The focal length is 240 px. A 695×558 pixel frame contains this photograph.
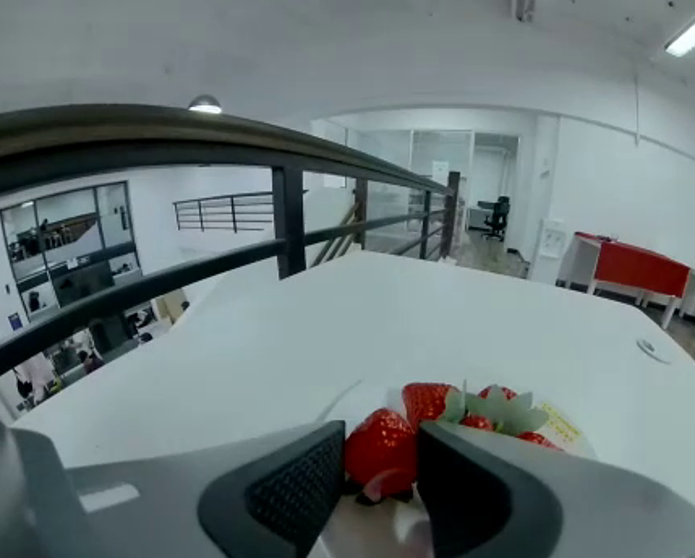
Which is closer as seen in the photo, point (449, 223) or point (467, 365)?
point (467, 365)

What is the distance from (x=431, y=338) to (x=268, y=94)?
15.219 ft

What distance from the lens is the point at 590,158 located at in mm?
1792

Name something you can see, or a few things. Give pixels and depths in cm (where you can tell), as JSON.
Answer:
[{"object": "plate", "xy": [358, 552]}, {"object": "white tabletop", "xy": [405, 315], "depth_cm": 23.3}, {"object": "strawberry", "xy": [378, 448]}]

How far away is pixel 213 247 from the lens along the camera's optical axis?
5309 millimetres

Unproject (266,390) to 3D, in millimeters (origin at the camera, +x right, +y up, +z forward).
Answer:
(-52, -68, 143)

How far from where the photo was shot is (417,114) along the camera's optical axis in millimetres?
3607

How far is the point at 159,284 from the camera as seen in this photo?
30.2 cm

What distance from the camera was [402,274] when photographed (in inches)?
13.88

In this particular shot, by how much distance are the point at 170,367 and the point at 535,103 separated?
3433 mm

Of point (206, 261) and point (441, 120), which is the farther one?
point (441, 120)

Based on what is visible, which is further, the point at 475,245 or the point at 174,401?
the point at 475,245

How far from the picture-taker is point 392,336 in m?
0.198

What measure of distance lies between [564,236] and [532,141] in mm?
2441

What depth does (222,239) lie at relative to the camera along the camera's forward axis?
5.130 m

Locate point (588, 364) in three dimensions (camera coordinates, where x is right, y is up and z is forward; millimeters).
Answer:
(198, -67, 136)

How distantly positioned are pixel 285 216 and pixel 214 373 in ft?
1.297

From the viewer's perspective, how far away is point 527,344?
0.173 meters
